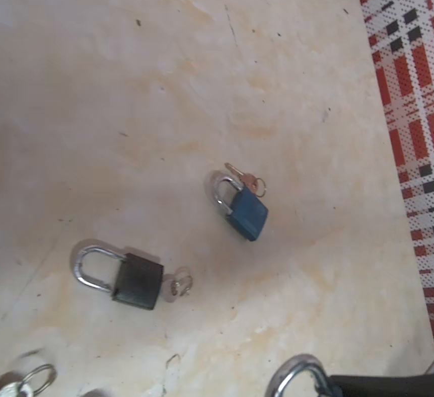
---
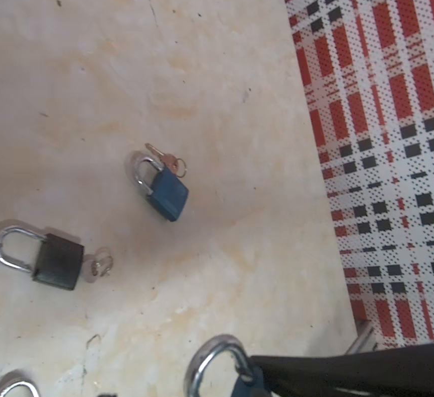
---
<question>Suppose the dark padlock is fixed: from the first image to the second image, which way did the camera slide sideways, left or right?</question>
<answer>right</answer>
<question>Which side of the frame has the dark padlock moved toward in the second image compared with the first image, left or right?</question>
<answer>left</answer>
